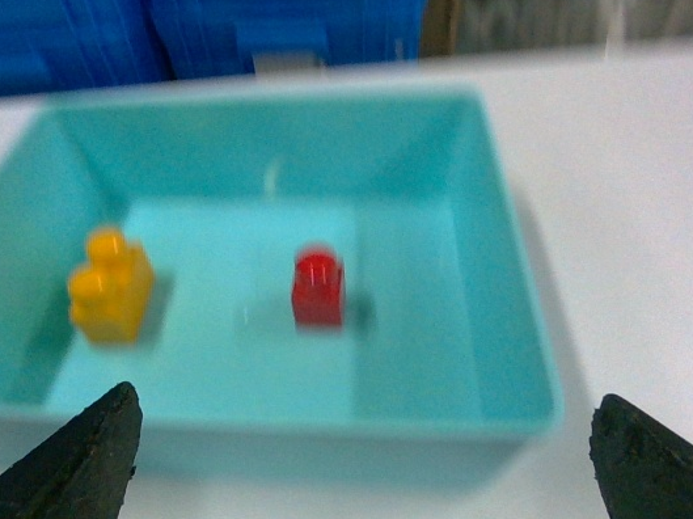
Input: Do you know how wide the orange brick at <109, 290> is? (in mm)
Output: 52 mm
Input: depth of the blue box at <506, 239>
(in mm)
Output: 270 mm
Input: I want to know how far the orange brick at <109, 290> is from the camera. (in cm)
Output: 32.2 cm
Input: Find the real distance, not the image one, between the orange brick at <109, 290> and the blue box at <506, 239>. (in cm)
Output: 23.3 cm
